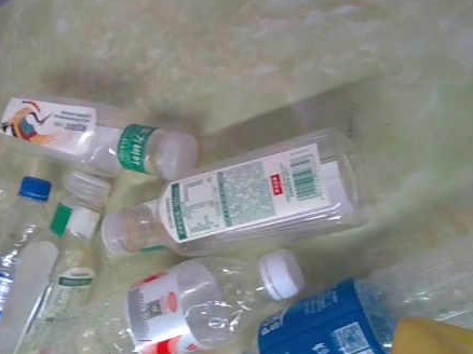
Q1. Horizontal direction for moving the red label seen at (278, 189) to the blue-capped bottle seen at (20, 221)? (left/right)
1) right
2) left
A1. 2

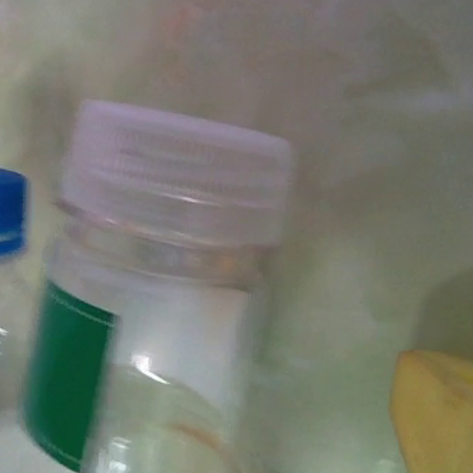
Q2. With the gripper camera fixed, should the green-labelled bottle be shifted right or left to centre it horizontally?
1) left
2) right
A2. 2

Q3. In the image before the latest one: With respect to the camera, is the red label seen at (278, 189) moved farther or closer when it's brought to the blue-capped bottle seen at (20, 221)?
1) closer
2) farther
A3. 2

